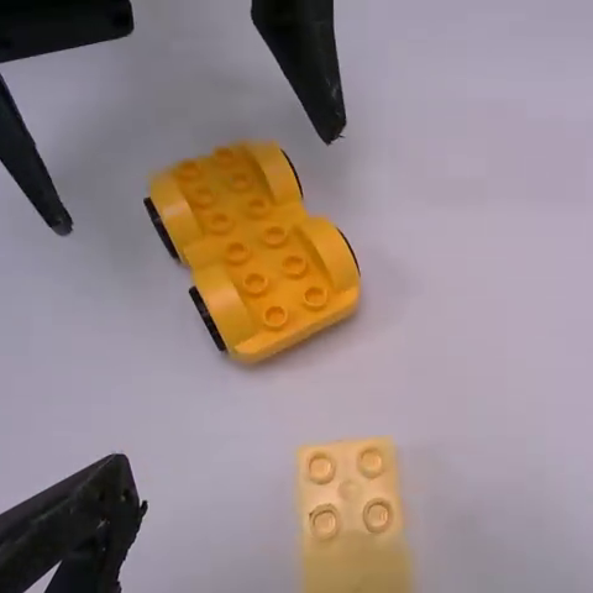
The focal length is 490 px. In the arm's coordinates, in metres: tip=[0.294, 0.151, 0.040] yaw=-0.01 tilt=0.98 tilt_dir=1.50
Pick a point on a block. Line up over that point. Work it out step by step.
Block: pixel (347, 478)
Going straight down, the gripper lands at: (356, 516)
Gap right in the picture ≈ -0.003 m
Gap up in the picture ≈ 0.011 m
Picture right, in the arm's axes = (cos(yaw), sin(yaw)) = (cos(-0.01), sin(-0.01)) = (1.000, -0.010)
Picture up, in the arm's axes = (-sin(yaw), cos(yaw)) = (0.010, 1.000)
Move = gap right × picture right + gap up × picture up = -0.003 × (1.000, -0.010) + 0.011 × (0.010, 1.000) = (-0.003, 0.011) m
Goal = tip + move = (0.294, 0.151) + (-0.003, 0.011) = (0.291, 0.162) m
Distance to move = √((-0.003)² + 0.011²) = 0.011 m
Already lined up (within 0.02 m)? 0.011 < 0.02, so yes
